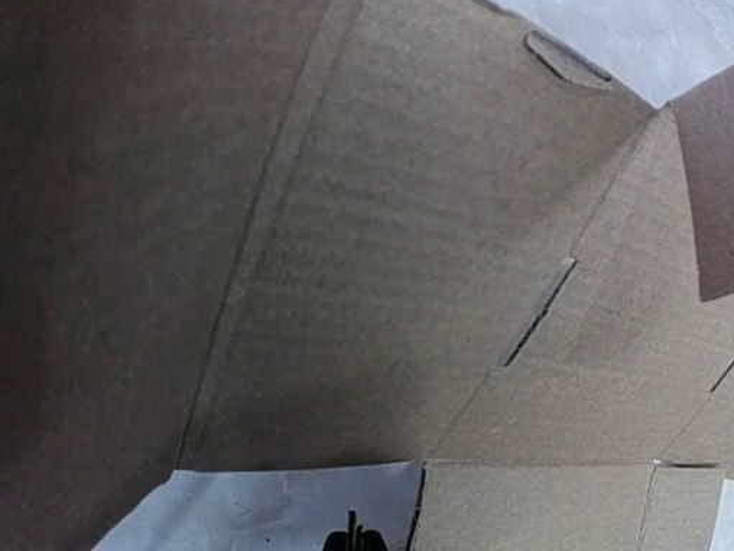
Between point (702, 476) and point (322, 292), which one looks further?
point (702, 476)

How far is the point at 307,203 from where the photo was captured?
0.084 m

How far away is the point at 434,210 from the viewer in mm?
88

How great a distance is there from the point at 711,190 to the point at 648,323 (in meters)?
0.049

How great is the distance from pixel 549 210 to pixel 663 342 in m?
0.060

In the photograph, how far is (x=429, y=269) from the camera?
0.310 ft

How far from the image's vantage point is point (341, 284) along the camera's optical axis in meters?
0.093

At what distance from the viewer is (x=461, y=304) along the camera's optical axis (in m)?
0.101

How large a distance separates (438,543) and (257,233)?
0.346 ft

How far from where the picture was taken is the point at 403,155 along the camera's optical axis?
0.082 meters

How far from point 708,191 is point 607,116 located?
0.073 ft

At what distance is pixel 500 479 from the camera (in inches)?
5.62

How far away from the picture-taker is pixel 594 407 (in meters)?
0.132

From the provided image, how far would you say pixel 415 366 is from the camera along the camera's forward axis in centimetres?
10.9

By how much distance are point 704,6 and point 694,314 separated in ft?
0.803

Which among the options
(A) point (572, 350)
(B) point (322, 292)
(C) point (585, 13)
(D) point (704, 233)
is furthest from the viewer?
(C) point (585, 13)

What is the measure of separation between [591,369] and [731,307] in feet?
0.152

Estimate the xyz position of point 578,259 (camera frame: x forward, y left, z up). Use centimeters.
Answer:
(9.9, -4.4, 0.4)

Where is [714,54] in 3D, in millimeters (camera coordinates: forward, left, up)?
(227, -199, 128)

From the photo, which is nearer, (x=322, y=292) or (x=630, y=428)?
(x=322, y=292)

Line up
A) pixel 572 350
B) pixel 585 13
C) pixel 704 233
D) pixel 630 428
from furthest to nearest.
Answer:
pixel 585 13 → pixel 630 428 → pixel 572 350 → pixel 704 233

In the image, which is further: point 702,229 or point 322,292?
point 322,292

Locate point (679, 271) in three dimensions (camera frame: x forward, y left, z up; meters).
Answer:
(0.105, -0.074, 0.002)
